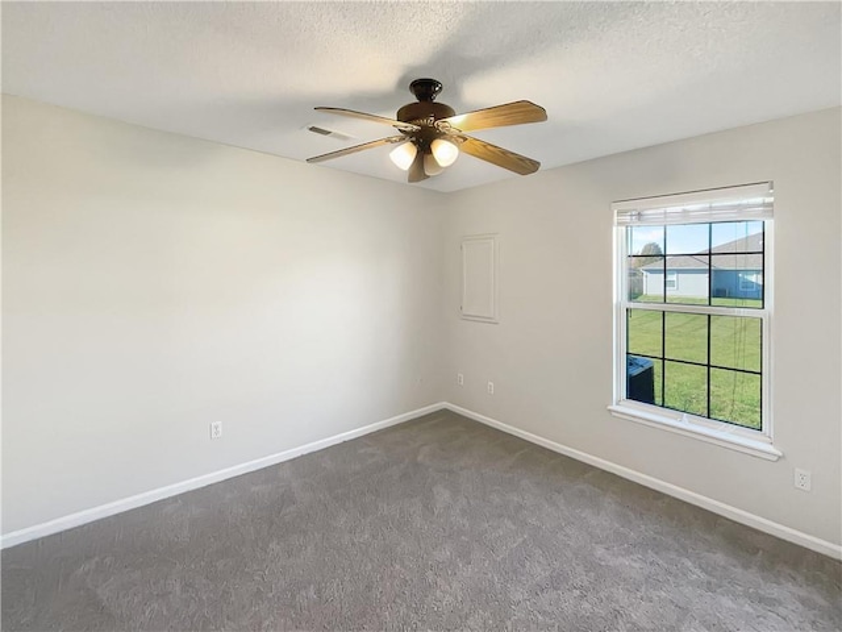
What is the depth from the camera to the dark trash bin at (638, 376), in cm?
310.4
